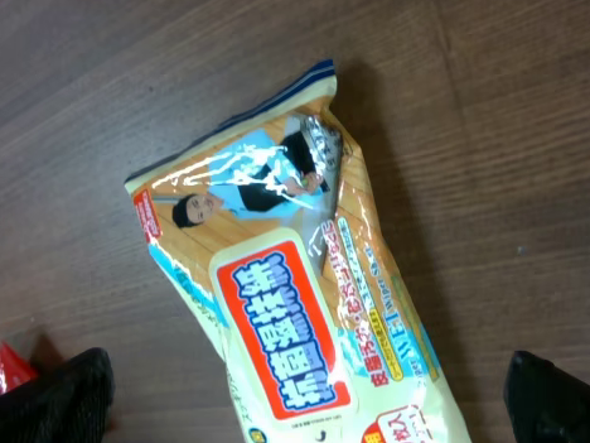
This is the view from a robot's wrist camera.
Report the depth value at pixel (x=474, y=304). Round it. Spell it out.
Nineteen centimetres
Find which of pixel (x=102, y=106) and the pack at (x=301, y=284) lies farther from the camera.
Pixel (x=102, y=106)
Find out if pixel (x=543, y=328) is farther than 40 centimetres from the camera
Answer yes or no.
No
